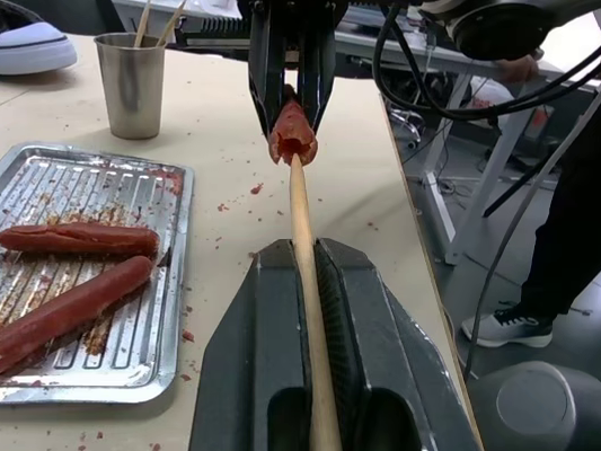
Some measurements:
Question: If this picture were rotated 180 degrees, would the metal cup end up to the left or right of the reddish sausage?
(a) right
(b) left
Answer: a

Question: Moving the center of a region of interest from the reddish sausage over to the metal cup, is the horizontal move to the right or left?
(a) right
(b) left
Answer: b

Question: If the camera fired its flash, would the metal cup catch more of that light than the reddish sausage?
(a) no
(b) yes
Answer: a

